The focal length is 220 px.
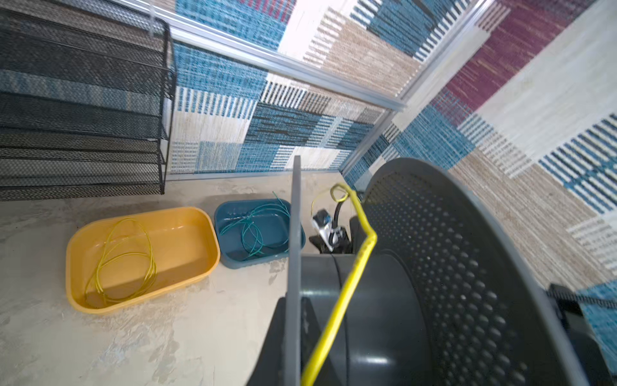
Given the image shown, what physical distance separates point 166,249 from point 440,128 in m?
0.904

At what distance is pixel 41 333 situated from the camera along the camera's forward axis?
347 millimetres

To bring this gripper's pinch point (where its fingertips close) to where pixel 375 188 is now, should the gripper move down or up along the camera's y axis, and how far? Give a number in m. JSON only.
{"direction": "up", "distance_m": 0.049}

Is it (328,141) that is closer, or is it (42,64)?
(42,64)

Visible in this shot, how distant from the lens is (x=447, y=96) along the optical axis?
730 millimetres

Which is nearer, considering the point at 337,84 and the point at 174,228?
the point at 174,228

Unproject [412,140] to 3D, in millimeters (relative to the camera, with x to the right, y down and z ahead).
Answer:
(450, -166, 831)

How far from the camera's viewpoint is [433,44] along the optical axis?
2.306 feet

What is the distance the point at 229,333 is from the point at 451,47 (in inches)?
39.42

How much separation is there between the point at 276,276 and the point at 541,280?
2.354 ft

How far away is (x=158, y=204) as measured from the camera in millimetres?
557

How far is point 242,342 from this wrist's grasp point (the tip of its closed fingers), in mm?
468

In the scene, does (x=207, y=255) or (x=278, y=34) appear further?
(x=207, y=255)

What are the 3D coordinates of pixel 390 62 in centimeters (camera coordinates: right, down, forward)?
(30.0, -36.8, 68.5)

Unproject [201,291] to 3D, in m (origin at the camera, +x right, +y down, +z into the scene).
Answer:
(-0.213, 0.221, 0.486)

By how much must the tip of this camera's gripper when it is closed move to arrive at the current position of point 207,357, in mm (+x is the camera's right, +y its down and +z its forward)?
(-172, 263, 330)

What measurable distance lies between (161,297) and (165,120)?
1.231 feet

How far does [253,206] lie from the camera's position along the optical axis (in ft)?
2.068

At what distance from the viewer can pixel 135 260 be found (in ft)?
1.512

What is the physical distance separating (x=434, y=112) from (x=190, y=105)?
0.790 metres

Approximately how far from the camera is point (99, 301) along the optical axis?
1.295ft

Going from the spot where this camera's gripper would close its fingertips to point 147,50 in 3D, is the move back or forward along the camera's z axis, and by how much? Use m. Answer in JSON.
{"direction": "forward", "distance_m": 0.272}

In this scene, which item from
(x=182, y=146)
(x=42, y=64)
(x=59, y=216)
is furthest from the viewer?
(x=182, y=146)

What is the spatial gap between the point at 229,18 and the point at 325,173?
2.209 ft

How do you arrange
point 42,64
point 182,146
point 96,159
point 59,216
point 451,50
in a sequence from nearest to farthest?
point 42,64, point 59,216, point 96,159, point 182,146, point 451,50

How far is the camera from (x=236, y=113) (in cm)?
60.0

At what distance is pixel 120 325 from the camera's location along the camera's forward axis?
395mm
